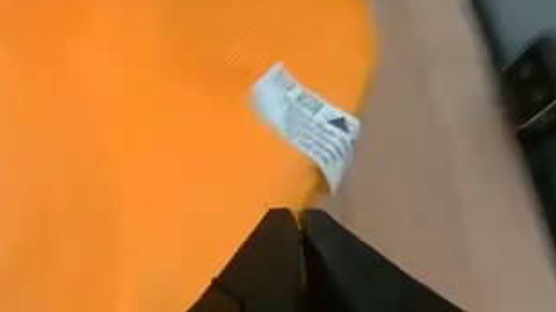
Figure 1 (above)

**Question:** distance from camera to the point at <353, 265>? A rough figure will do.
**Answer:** About 8cm

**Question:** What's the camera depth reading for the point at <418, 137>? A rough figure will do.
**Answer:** About 35cm

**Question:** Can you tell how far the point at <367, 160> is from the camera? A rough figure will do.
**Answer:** About 33cm

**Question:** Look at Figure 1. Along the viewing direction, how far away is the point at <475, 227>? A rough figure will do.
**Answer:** About 32cm

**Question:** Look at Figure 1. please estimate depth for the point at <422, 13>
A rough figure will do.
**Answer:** About 40cm

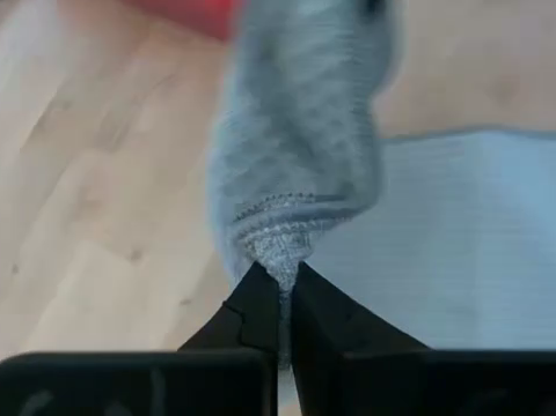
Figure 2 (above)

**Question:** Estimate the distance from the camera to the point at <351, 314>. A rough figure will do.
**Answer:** About 7cm

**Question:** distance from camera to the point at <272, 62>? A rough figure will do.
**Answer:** About 11cm

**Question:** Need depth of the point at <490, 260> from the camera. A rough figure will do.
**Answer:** About 26cm

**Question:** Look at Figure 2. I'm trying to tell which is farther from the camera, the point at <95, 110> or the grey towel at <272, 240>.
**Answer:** The point at <95, 110>

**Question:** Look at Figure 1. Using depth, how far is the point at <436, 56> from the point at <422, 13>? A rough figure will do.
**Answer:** About 4cm

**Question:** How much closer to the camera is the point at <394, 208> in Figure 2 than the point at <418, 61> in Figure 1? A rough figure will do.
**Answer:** 11cm

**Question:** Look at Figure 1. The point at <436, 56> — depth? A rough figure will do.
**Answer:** About 38cm

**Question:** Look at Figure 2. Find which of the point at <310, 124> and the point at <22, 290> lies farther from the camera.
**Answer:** The point at <22, 290>

